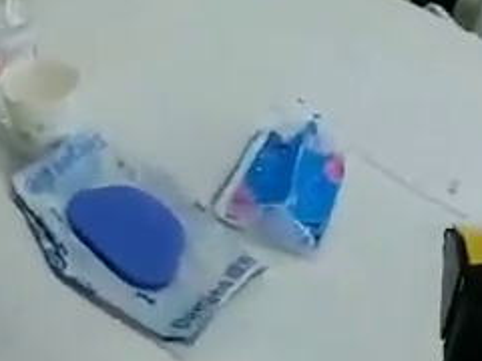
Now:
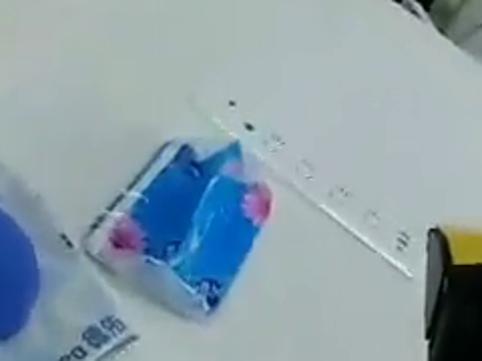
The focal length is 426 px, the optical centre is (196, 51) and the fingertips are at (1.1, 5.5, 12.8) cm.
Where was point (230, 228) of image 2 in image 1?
[319, 186]
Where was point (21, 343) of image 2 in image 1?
[178, 285]
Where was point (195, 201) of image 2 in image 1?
[290, 168]
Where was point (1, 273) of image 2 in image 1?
[149, 238]
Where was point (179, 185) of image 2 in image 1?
[273, 160]
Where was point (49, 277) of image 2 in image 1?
[191, 234]
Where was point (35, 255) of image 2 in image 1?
[177, 220]
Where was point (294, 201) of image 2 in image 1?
[361, 165]
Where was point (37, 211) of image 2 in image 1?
[172, 188]
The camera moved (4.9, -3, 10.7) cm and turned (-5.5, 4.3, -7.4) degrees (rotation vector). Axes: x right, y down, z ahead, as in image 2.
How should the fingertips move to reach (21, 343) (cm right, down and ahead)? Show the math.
Match in image 1: (178, 285)
Lens distortion: too large to triangulate
Estimated depth ≈ 19.8 cm
Right of the camera ≈ -10.7 cm
Down from the camera ≈ 17.9 cm
Offset = (right, down, depth) − fingertips = (-10.7, 17.9, 19.8) − (1.1, 5.5, 12.8) = (-11.8, 12.4, 7.0) cm
Would the fingertips close on that exact spot? no
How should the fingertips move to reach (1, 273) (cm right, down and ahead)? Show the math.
Match in image 1: (149, 238)
Lens distortion: too large to triangulate
Estimated depth ≈ 22.6 cm
Right of the camera ≈ -12.6 cm
Down from the camera ≈ 14.4 cm
Offset = (right, down, depth) − fingertips = (-12.6, 14.4, 22.6) − (1.1, 5.5, 12.8) = (-13.7, 8.9, 9.8) cm
Would the fingertips close on that exact spot? no
